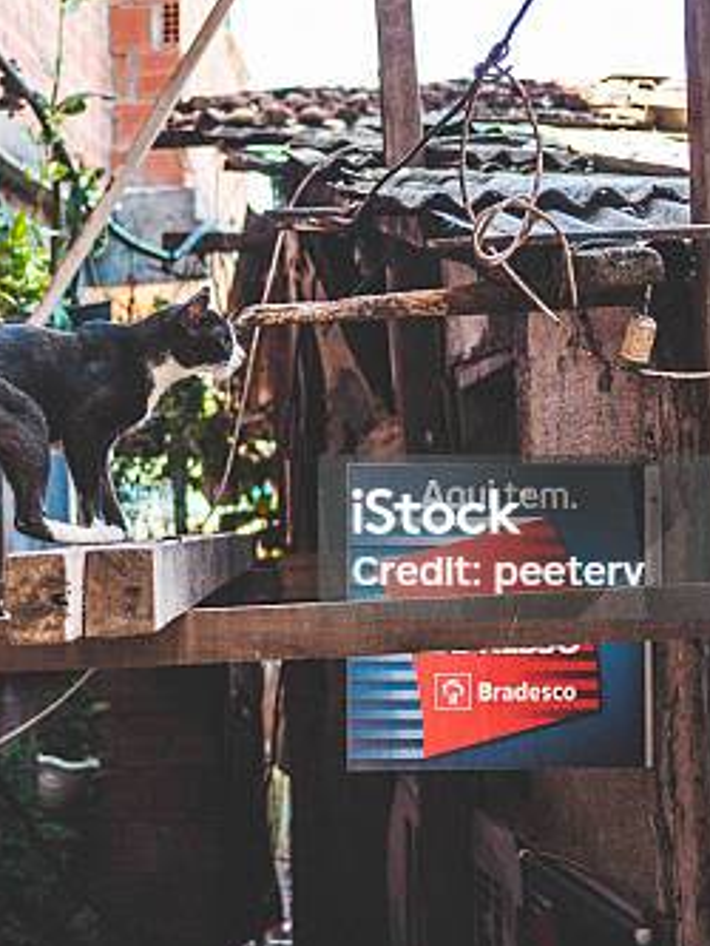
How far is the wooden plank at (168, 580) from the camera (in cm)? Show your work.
Edges: (83, 580), (254, 561)
Actual size ≈ 33.8 cm
Apparent size = √((254 - 83)² + (580 - 561)²) = 172 px
Focal length ≈ 2100 px
Distance from the camera = focal length · actual size / apparent size = 2100 · 33.8 / 172 = 412.7 cm
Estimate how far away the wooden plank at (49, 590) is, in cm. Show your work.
Edges: (44, 549), (44, 645)
Actual size ≈ 18.2 cm
Apparent size = 645 - 549 = 96 px
Distance from the camera = focal length · actual size / apparent size = 2100 · 18.2 / 96 = 398.1 cm
